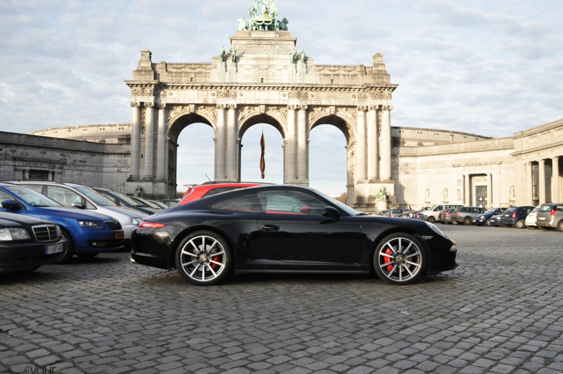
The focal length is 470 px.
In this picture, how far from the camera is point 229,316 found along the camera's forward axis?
15.7 ft

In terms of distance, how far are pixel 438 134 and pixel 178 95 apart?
35100 mm

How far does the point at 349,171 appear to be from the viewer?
53542 millimetres

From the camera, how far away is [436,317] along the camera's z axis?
472 cm

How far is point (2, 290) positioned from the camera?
20.0 ft

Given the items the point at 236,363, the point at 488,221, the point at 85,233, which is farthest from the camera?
the point at 488,221

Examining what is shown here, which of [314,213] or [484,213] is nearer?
[314,213]

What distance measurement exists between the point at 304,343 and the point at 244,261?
2.67 metres

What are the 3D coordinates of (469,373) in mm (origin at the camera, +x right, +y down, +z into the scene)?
(1290, 1275, 3209)

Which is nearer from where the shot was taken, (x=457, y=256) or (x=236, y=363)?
(x=236, y=363)

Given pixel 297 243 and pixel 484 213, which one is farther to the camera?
pixel 484 213

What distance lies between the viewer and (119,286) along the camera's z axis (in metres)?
6.50

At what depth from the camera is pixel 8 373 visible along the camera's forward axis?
320cm

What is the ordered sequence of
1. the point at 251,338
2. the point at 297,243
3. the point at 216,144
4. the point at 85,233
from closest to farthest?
the point at 251,338
the point at 297,243
the point at 85,233
the point at 216,144

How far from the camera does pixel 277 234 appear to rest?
6.42 m

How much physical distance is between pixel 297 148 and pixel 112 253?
37.4m

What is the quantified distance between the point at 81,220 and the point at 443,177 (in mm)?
48753

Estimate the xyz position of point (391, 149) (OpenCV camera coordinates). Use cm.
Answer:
(1237, -424, 5279)

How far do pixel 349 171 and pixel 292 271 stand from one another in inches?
1894

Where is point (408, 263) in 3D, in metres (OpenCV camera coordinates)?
(1.78, 1.07, 6.57)

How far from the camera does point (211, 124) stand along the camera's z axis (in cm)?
5037

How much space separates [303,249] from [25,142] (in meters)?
51.3

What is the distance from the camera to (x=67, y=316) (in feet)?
15.6
